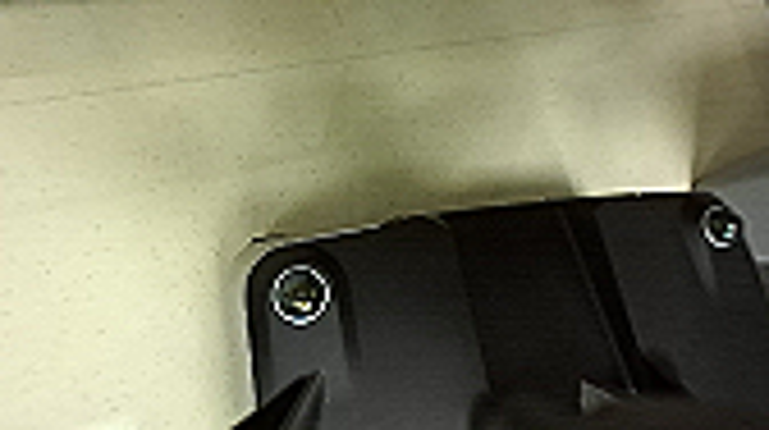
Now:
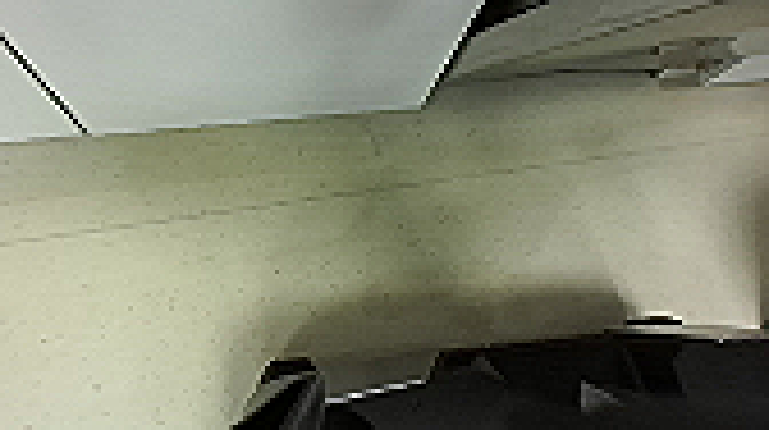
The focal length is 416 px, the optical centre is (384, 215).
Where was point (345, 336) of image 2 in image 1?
[321, 226]
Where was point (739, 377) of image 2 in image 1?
[652, 225]
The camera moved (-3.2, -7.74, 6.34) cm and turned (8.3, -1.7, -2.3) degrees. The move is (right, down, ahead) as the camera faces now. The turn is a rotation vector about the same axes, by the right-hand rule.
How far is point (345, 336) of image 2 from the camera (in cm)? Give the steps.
Same point in image 1: (321, 226)
Lens distortion: small
Corrected for the turn = (321, 226) rotated by (-8.3, 1.7, 2.3) degrees = (331, 284)
Parallax in y = 284 - 336 = -52 px
Pixels from centre = 284 - 215 = 69 px
Depth = (focal length * move down - pixels from centre * move ahead) / parallax = (416 * (-7.74) - 69 * 6.34) / (-52) = (-3219.84 - 437.46) / (-52) = -3657.3 / (-52) = 70.3 cm
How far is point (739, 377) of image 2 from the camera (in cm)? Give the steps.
Same point in image 1: (652, 225)
Lens distortion: small
Corrected for the turn = (652, 225) rotated by (-8.3, 1.7, 2.3) degrees = (673, 298)
Parallax in y = 298 - 377 = -79 px
Pixels from centre = 298 - 215 = 83 px
Depth = (focal length * move down - pixels from centre * move ahead) / parallax = (416 * (-7.74) - 83 * 6.34) / (-79) = (-3219.84 - 526.22) / (-79) = -3746.06 / (-79) = 47.4 cm
